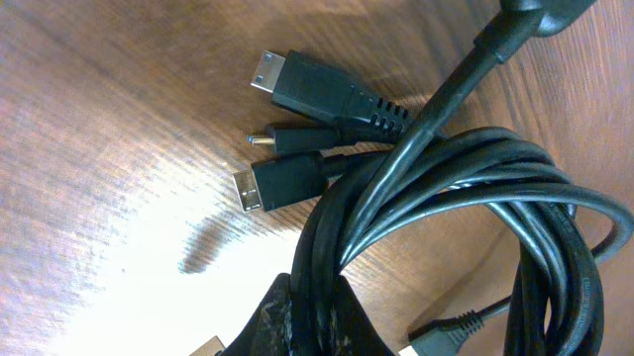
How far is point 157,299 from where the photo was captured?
117mm

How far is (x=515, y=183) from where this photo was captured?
0.10 metres

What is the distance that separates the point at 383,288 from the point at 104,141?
139 millimetres

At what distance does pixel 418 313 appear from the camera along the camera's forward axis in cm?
19.3

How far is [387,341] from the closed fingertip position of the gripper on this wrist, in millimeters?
126

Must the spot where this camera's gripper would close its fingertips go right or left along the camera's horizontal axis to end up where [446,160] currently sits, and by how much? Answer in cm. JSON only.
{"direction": "right", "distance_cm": 3.8}

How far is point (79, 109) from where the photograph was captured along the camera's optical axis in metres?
0.08

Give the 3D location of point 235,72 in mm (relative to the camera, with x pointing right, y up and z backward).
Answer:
(-24, 30, -92)

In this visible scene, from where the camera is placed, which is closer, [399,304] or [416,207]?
[416,207]

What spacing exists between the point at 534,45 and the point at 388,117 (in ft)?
0.26

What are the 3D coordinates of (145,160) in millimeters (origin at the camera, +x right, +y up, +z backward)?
(-50, 5, -93)

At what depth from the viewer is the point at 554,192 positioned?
0.312ft

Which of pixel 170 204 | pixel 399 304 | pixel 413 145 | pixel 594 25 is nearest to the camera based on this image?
pixel 413 145

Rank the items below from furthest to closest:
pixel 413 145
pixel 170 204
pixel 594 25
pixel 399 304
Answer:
1. pixel 399 304
2. pixel 594 25
3. pixel 170 204
4. pixel 413 145

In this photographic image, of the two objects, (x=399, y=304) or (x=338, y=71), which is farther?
(x=399, y=304)

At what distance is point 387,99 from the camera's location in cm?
11.5

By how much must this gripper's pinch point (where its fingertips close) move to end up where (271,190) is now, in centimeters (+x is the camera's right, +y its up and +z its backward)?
(-1.4, 3.0, -1.0)

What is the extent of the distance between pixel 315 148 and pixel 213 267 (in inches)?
2.34

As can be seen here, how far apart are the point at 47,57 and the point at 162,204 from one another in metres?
0.05

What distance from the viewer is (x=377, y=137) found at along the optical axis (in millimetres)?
108

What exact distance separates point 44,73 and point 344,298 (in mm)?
89

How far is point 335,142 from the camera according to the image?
106 mm

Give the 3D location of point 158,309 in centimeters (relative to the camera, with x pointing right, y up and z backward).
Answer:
(-5.9, -4.9, -11.9)

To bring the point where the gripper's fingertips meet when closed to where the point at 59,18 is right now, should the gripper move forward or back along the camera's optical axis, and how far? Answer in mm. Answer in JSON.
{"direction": "back", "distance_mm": 23}

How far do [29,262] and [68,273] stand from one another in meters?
0.01

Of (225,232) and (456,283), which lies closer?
(225,232)

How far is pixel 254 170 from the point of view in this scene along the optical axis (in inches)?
4.05
